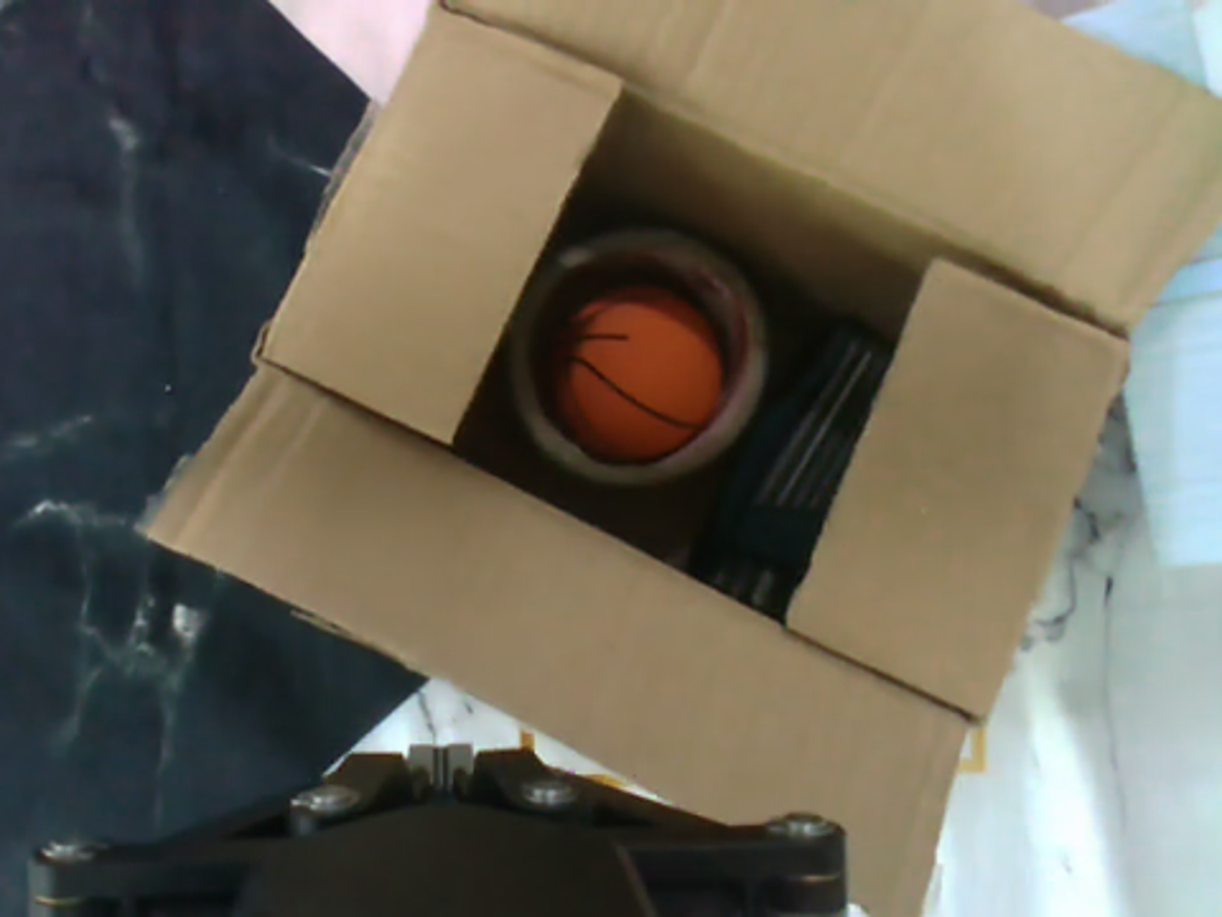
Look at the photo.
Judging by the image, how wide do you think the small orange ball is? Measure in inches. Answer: 2.3 inches
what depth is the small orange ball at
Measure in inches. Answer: 15.0 inches
